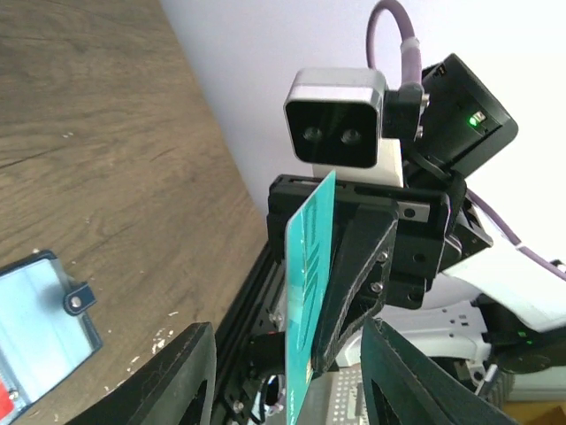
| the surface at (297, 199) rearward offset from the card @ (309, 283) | 77 millimeters |
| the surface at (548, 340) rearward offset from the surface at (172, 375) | 316 millimeters |
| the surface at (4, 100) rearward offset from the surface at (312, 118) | 155 millimeters |
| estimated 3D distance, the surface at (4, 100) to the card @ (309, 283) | 352 millimeters |
